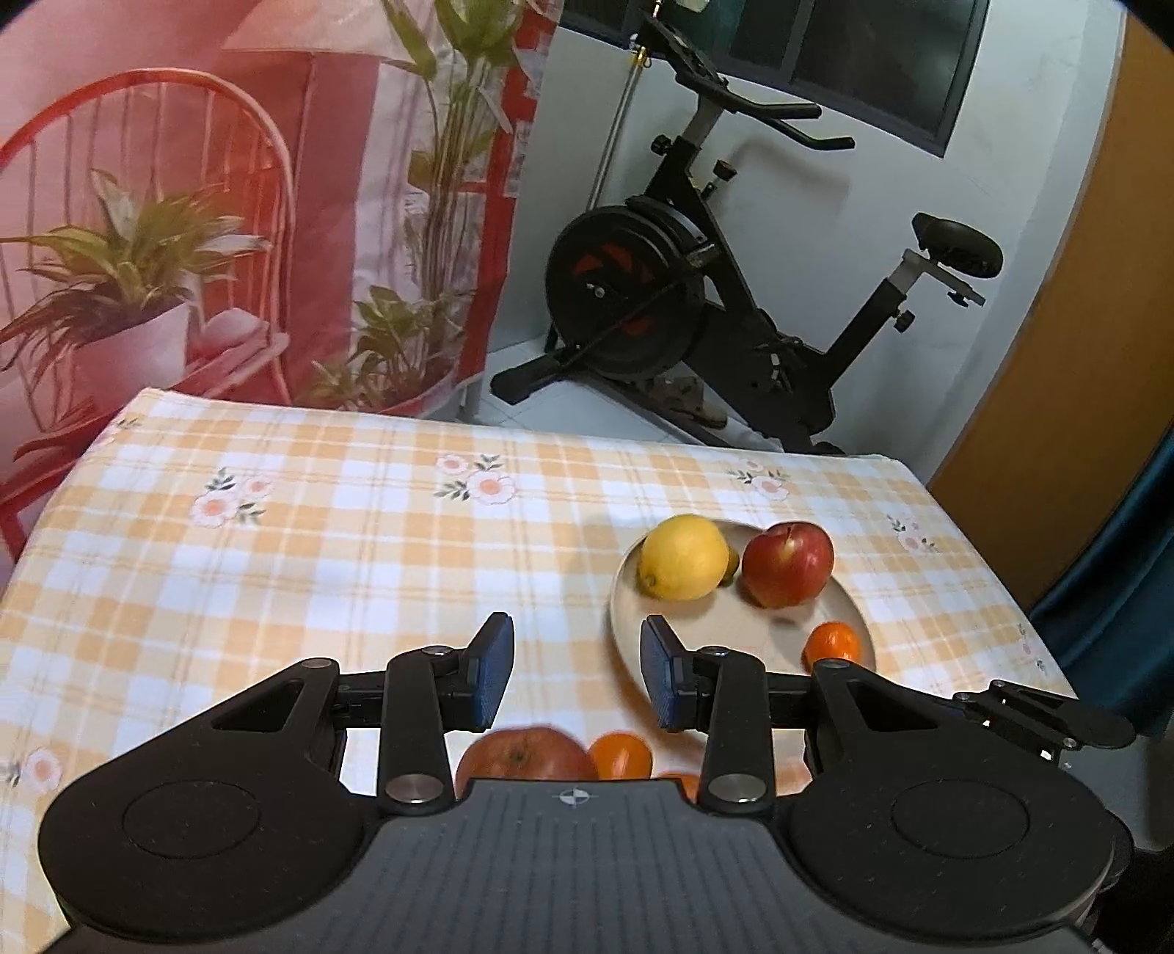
Input: If a printed copy of the photo were rotated by 180 degrees twice, where would the orange-checked cloth at pixel (218, 544) be, left or right?
Output: Left
Input: Is the red apple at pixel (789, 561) closer to the left or right edge of the photo?
Output: Right
